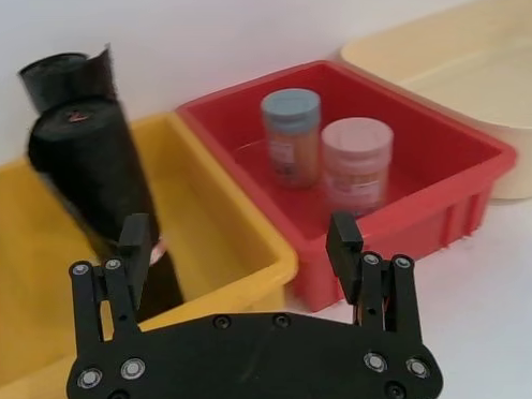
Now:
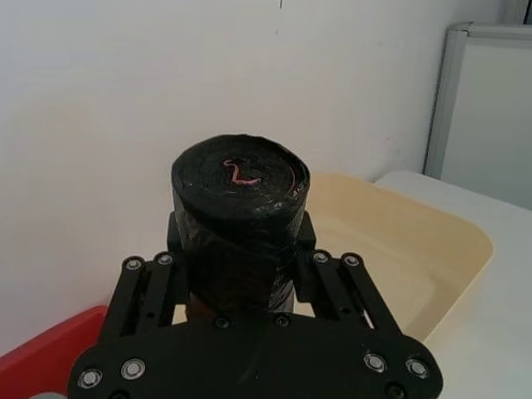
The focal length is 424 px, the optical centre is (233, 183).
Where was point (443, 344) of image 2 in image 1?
out of view
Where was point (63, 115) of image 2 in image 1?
out of view
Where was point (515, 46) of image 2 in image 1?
out of view
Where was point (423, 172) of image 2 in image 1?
out of view
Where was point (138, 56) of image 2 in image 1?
out of view
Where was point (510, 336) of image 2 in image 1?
out of view
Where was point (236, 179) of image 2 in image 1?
moved
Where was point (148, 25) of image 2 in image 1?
out of view
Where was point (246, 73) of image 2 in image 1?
out of view
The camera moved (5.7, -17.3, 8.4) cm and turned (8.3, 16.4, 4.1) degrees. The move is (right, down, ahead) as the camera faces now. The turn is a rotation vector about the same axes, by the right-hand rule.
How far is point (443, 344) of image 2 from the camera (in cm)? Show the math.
Same point in image 1: out of view, so can't triangulate
Estimated depth: about 46.3 cm
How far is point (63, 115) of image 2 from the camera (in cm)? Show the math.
Same point in image 1: out of view, so can't triangulate
Estimated depth: about 34.8 cm
